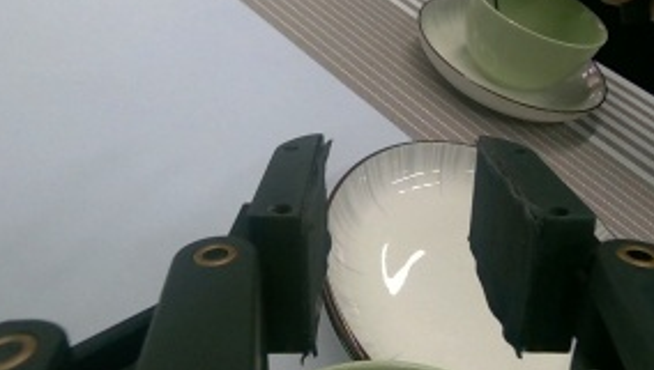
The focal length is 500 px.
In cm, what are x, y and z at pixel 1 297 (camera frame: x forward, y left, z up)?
(22.6, 14.0, -4.9)

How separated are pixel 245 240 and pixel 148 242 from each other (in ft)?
0.648

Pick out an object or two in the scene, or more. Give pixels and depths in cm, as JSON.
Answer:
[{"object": "white plate", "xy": [422, 256], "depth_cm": 27.6}]

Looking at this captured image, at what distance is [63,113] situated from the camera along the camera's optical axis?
0.308 meters

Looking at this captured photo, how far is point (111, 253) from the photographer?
0.251 meters

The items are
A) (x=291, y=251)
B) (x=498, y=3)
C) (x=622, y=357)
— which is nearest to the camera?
(x=622, y=357)

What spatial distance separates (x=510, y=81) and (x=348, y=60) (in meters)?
0.137

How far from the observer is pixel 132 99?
0.329m

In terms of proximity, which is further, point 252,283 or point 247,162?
point 247,162

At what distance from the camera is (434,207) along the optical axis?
0.299 m

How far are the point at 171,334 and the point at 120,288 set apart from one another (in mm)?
198

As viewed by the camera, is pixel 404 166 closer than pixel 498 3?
Yes

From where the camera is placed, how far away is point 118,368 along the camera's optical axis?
0.071 m

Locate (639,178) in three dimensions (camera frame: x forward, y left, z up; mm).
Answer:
(392, -258, 6)

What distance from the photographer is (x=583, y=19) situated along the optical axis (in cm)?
42.8

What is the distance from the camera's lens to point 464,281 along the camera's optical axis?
274 millimetres

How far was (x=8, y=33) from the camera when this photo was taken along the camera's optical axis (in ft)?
1.142

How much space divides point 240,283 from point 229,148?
25.7 centimetres
